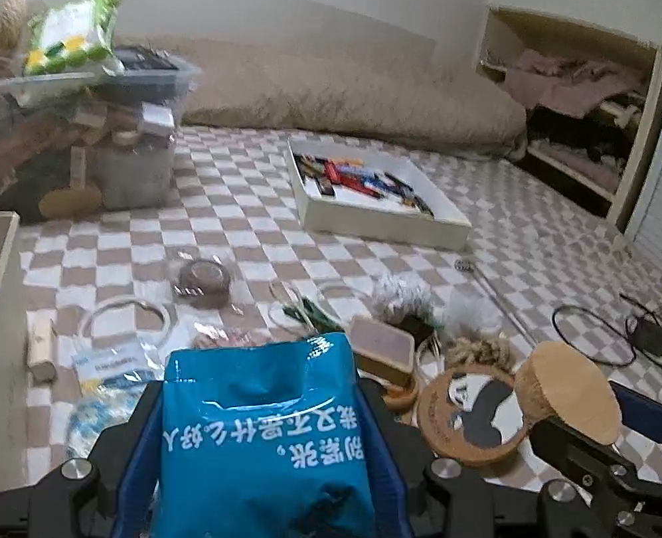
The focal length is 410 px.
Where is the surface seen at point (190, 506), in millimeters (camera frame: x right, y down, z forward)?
(-32, 57, 81)

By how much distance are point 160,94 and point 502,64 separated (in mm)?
1472

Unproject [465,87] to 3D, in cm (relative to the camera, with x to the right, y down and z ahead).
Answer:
(49.3, -63.1, 128.7)

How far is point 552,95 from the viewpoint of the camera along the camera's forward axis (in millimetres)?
1191

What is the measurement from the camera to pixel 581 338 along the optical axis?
495 millimetres

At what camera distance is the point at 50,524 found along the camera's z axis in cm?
4.9

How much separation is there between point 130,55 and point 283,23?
87.3 centimetres

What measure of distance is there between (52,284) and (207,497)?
354 millimetres

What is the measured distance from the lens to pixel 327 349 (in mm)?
112

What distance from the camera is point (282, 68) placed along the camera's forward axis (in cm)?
98.5

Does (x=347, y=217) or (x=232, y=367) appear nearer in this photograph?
(x=232, y=367)

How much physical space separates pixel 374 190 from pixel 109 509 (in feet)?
2.380

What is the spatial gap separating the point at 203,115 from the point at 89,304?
713mm

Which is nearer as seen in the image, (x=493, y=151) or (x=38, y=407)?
(x=38, y=407)

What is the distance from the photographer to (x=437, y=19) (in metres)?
1.340

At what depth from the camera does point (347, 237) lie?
0.580 metres

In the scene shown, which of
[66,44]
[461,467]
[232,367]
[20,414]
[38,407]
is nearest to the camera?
[461,467]

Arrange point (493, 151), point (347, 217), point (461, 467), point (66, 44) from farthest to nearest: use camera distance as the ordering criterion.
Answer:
1. point (493, 151)
2. point (347, 217)
3. point (66, 44)
4. point (461, 467)

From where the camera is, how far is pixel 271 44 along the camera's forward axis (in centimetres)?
117.5

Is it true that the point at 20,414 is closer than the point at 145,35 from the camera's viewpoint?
Yes

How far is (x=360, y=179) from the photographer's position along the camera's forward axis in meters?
0.773

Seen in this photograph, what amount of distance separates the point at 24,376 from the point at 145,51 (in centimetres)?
46.8

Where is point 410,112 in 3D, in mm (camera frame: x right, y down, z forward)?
(239, -441, 1091)
